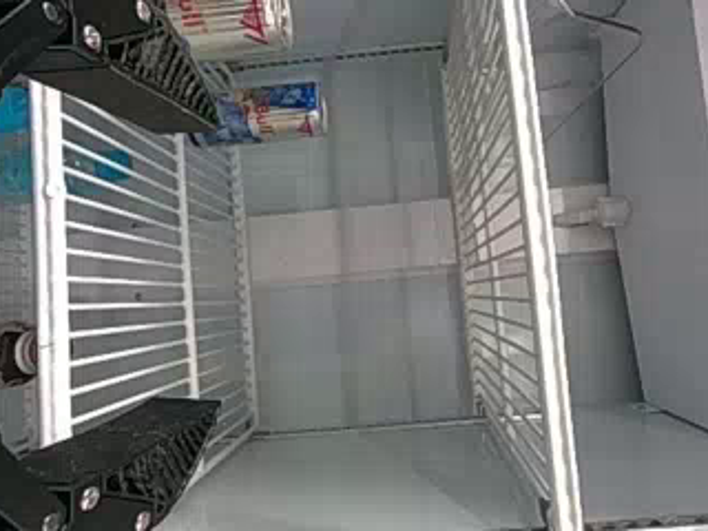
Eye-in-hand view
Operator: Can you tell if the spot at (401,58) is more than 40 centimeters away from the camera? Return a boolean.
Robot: true
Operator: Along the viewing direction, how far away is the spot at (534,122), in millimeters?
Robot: 263
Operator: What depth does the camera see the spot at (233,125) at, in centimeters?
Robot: 46.9
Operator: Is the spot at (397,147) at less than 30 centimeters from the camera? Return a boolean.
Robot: false
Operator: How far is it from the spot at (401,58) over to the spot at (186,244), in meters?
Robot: 0.369
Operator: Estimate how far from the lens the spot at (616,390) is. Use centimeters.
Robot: 56.4
